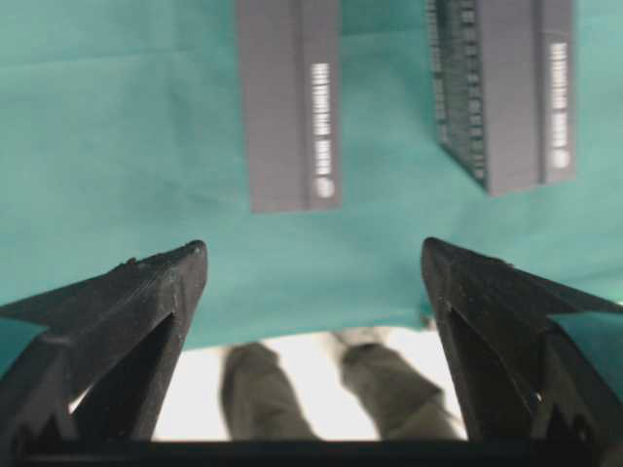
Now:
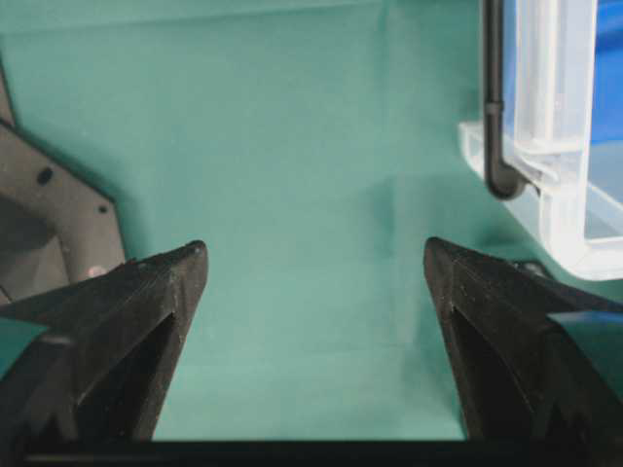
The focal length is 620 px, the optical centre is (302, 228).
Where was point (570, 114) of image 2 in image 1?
out of view
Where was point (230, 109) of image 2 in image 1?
out of view
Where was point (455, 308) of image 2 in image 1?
on the gripper
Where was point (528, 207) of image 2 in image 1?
out of view
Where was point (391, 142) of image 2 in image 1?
out of view
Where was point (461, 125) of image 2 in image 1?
out of view
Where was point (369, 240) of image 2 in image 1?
out of view
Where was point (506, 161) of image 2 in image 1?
out of view
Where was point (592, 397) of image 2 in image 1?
on the gripper
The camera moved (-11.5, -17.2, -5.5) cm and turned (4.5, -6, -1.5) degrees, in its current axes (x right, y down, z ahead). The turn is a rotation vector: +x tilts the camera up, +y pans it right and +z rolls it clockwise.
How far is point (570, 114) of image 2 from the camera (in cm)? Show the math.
Same point in image 1: out of view, so can't triangulate
Estimated depth ≈ 24.2 cm
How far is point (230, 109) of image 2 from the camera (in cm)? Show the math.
Same point in image 1: out of view, so can't triangulate
Estimated depth ≈ 39.8 cm
